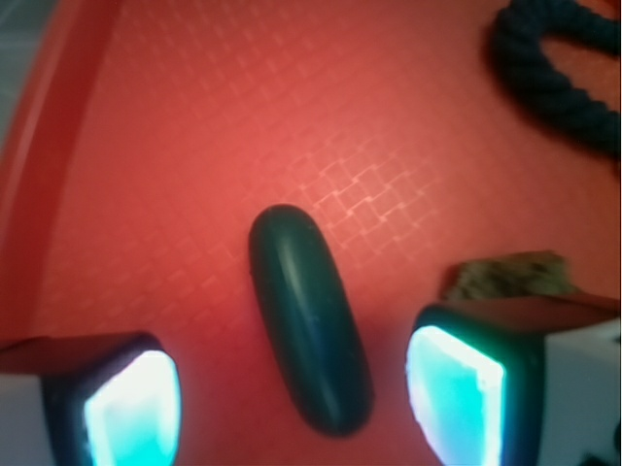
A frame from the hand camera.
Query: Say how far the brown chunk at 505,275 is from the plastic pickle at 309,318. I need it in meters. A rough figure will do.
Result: The distance is about 0.06m.
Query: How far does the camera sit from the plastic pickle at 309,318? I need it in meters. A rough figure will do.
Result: The depth is 0.09m.
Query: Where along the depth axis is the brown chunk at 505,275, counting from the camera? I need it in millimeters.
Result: That's 90mm.
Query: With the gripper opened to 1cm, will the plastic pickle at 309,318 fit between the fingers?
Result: No.
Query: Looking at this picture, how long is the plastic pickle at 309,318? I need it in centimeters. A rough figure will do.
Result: That's around 7cm.
